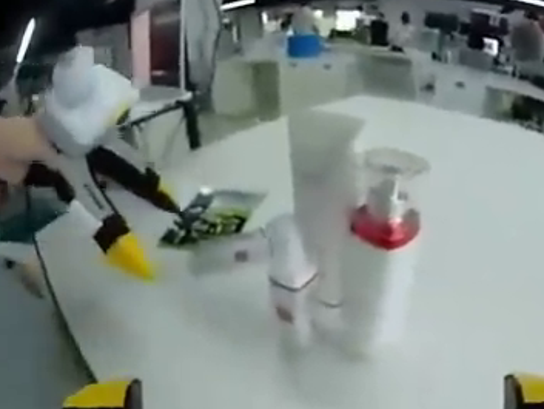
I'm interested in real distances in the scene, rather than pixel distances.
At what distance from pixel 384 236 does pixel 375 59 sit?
88.14 inches

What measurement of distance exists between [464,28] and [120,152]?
480.7 centimetres

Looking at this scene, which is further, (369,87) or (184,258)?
(369,87)

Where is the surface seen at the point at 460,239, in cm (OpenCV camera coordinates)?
(23.9, 4.2, 36.7)

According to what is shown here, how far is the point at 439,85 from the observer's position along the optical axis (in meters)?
2.082

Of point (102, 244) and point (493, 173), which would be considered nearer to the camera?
point (102, 244)

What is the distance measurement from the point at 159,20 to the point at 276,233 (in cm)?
72.5

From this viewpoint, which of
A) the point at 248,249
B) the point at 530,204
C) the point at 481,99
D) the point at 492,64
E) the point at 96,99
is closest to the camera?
the point at 96,99

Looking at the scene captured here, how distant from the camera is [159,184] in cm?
34.9

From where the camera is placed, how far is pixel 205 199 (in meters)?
0.525

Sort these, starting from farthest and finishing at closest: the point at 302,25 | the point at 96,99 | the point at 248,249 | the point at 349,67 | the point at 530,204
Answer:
1. the point at 302,25
2. the point at 349,67
3. the point at 530,204
4. the point at 248,249
5. the point at 96,99

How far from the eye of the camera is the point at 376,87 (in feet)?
6.992

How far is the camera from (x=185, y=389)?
0.775 feet

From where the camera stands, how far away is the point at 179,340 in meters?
0.285

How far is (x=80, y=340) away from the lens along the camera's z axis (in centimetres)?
29.0

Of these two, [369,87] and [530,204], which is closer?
[530,204]

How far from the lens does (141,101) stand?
732 millimetres

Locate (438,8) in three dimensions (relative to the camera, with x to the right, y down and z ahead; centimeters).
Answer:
(216.9, -284.9, 356.0)

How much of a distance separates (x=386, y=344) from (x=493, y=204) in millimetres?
338

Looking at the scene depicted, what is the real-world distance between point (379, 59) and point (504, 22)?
294.0cm

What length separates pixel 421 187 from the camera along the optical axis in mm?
499

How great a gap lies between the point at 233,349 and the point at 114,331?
137 mm

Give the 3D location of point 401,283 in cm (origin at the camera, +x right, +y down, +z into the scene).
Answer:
(8.5, 5.2, 20.0)
